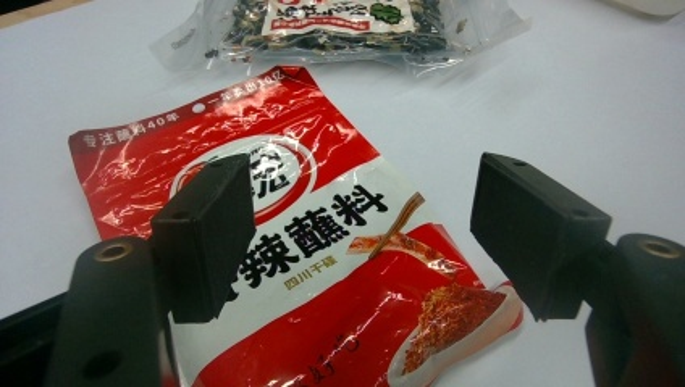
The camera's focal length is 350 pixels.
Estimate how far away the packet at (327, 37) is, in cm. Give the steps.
Real size ≈ 26.2 cm
Endpoints: (162, 37), (509, 37)
Apparent size = 509 - 162 = 347 px
Distance = focal length * real size / apparent size = 350 * 26.2 / 347 = 26.4 cm
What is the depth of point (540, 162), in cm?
21.6
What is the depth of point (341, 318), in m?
0.141
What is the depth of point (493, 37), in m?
0.254
